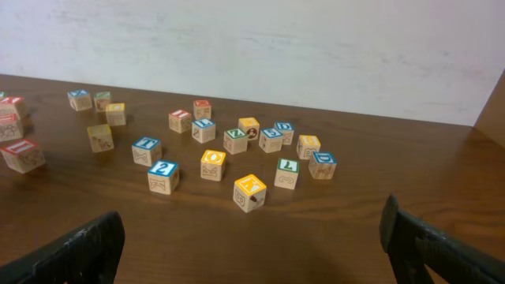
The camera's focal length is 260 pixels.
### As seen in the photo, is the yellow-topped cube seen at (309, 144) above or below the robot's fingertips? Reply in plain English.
The yellow-topped cube seen at (309, 144) appears above the robot's fingertips in the photo.

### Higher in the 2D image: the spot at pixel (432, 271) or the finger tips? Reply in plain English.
In the 2D image, the finger tips appear higher than the spot at pixel (432, 271).

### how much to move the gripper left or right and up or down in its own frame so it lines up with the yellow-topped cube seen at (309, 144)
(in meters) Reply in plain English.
Aligning the claw with the yellow-topped cube seen at (309, 144) in gripper coordinates takes 0.096 meters right and 0.109 meters down.

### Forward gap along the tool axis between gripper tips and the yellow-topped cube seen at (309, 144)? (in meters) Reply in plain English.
The remaining forward travel before the fingers are even with the yellow-topped cube seen at (309, 144) is 0.309 meters.

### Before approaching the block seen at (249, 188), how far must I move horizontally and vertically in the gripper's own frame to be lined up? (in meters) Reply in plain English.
To line the gripper up with the block seen at (249, 188) in its own frame, it should move 0.001 meters left and 0.111 meters down.

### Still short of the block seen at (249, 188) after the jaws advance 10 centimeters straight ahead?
Yes.

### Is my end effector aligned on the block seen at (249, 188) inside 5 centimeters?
No.

